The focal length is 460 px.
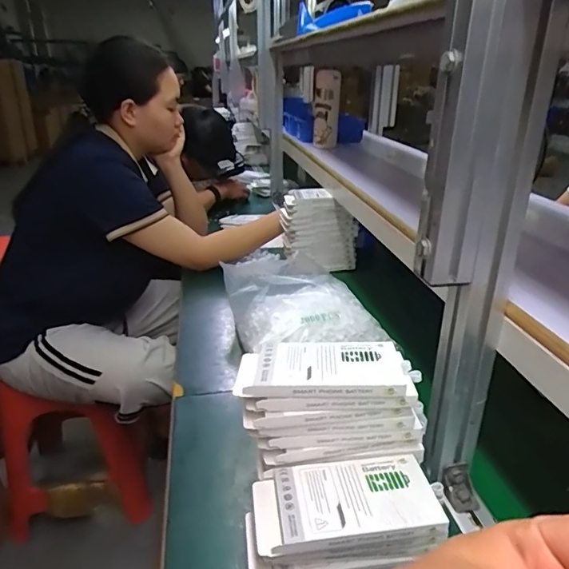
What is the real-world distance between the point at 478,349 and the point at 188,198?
92.2 cm

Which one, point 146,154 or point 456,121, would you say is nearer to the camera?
point 456,121

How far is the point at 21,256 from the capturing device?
3.378 feet

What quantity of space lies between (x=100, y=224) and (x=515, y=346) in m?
0.86

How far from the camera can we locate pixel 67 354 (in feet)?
3.07

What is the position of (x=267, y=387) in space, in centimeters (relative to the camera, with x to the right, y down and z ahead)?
(-1.5, 9.1, 40.7)

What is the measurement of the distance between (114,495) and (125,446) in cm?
14.2

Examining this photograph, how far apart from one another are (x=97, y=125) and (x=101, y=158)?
0.08m

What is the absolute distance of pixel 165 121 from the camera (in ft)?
3.22

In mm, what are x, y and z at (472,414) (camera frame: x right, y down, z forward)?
(194, 134, 477)

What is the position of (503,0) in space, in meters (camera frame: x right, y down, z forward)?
(0.154, -0.200, 0.326)

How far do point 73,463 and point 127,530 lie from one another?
1.038 feet

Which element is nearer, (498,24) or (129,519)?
(498,24)

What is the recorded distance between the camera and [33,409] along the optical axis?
3.507 ft

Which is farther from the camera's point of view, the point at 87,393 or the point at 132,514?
the point at 132,514

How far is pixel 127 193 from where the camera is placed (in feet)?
3.28

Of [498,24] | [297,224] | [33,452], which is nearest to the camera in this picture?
[498,24]

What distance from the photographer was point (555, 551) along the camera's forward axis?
156 millimetres

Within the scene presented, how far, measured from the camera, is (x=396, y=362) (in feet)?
1.43

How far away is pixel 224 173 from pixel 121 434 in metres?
0.82

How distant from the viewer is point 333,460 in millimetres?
435

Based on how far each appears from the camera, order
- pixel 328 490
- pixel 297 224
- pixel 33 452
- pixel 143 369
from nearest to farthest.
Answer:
pixel 328 490, pixel 143 369, pixel 297 224, pixel 33 452

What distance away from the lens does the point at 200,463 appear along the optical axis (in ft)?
1.80
